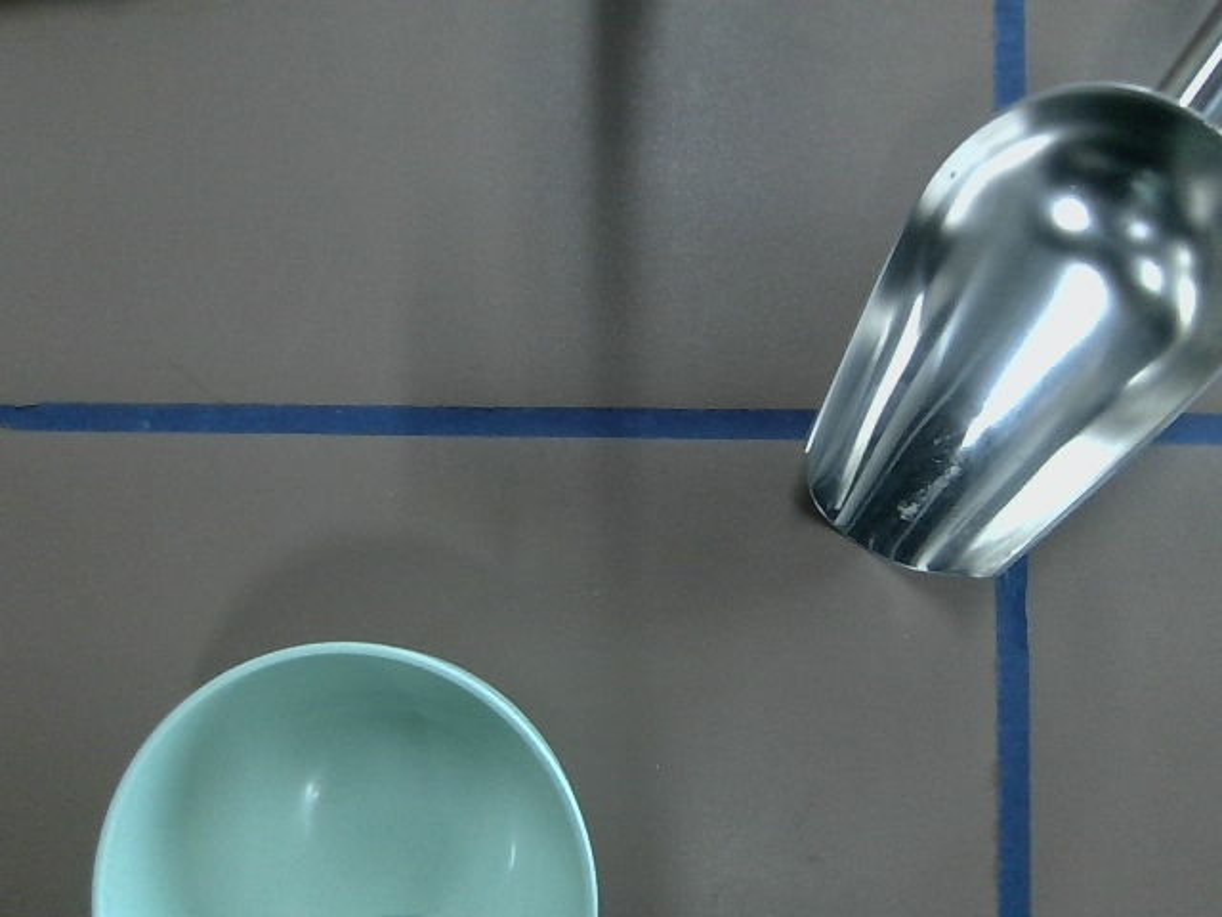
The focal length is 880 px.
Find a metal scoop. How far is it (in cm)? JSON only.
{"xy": [1037, 333], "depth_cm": 26.5}
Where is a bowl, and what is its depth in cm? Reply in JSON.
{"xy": [333, 778], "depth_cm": 28.8}
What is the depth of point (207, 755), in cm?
25.9
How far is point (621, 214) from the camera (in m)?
0.298
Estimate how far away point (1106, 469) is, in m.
0.261
